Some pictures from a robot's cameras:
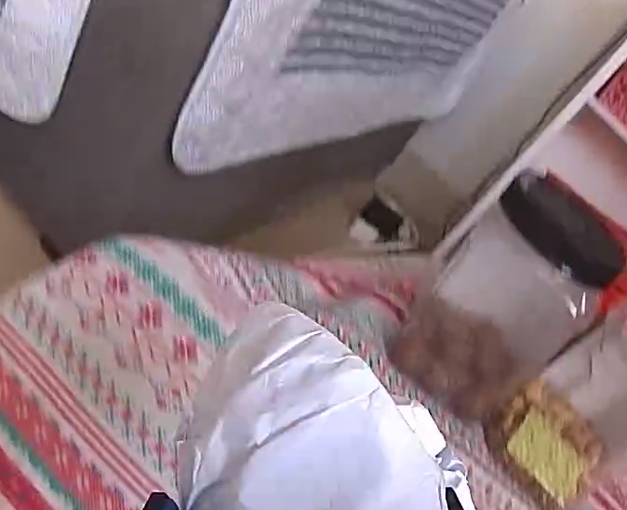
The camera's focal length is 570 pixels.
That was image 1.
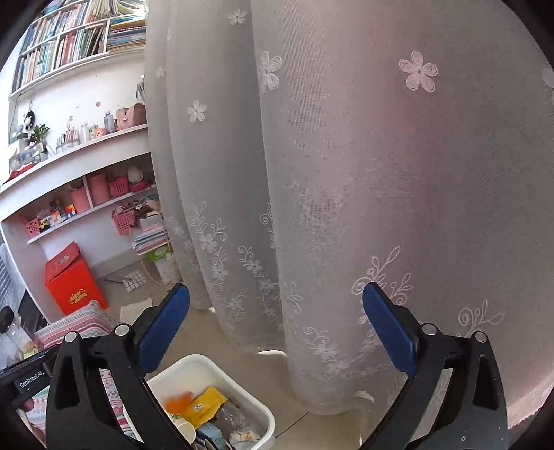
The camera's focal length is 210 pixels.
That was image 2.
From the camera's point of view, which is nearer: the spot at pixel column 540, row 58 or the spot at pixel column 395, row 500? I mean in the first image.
spot at pixel column 395, row 500
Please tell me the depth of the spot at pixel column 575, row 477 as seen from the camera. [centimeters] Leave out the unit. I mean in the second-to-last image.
37.3
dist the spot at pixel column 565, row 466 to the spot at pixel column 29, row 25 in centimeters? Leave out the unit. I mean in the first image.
60.5
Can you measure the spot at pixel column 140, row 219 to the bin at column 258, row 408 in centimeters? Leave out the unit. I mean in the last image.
86.2
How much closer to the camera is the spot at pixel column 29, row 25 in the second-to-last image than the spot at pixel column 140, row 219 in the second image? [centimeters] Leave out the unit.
32.6
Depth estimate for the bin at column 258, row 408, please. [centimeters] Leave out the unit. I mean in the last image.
24.2
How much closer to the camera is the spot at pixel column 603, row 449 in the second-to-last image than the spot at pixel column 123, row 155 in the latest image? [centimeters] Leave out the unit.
29.3
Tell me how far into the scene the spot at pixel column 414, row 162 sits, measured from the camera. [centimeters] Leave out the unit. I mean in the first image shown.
122.7
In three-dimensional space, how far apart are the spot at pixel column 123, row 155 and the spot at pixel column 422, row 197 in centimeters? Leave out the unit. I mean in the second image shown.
91.4
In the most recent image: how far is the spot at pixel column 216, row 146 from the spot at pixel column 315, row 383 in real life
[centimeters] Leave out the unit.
43.4
